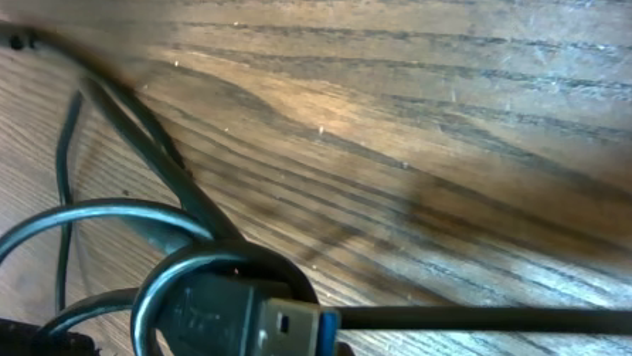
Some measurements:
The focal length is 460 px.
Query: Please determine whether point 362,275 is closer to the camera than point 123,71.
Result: Yep.
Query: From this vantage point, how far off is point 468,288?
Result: Approx. 0.108 m.
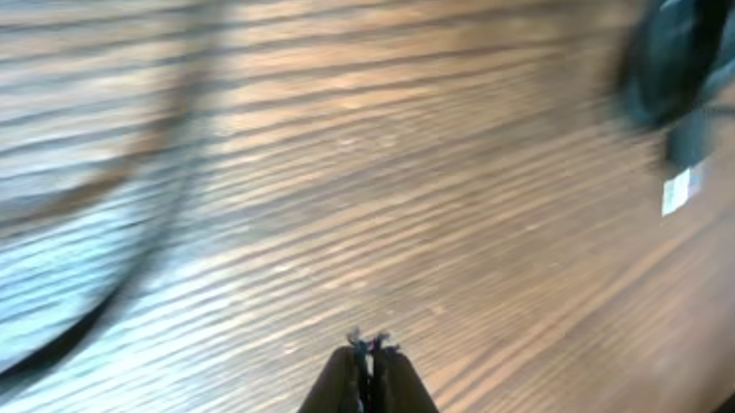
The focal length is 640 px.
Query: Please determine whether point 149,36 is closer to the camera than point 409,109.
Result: Yep.
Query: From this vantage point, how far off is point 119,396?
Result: Approx. 0.149 m.
